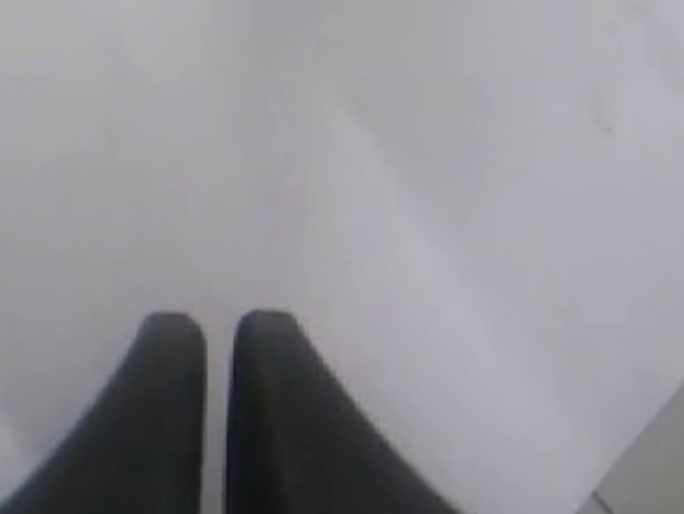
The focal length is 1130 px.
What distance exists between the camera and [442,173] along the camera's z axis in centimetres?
16.9

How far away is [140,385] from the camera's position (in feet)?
0.33

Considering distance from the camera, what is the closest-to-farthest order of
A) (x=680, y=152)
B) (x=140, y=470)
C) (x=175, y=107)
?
(x=140, y=470) < (x=175, y=107) < (x=680, y=152)

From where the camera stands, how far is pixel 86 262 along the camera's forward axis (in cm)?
14.4

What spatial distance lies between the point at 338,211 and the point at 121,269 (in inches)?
1.29

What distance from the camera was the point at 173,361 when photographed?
104 millimetres

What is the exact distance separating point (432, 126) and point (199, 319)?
4.9cm

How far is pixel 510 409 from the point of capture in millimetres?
157

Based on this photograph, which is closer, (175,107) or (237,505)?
(237,505)

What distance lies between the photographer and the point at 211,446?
5.49 inches

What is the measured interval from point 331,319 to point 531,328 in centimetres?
2.9

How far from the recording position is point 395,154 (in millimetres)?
167

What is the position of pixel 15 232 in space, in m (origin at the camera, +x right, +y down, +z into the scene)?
(-0.042, -0.003, 0.142)

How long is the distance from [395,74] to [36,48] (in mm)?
54

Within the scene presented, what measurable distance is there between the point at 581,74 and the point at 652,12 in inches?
0.80

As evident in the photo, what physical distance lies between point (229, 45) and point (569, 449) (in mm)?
73

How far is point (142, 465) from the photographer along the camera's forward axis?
0.09m

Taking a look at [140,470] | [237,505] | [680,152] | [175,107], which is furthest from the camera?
[680,152]

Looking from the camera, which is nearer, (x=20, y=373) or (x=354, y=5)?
(x=20, y=373)

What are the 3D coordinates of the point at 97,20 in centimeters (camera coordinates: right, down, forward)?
(-3.5, -3.4, 15.8)

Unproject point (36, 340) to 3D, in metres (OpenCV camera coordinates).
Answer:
(-0.037, 0.010, 0.138)

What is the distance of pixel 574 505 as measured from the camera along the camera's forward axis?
0.15 metres

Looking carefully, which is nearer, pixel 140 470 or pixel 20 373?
pixel 140 470
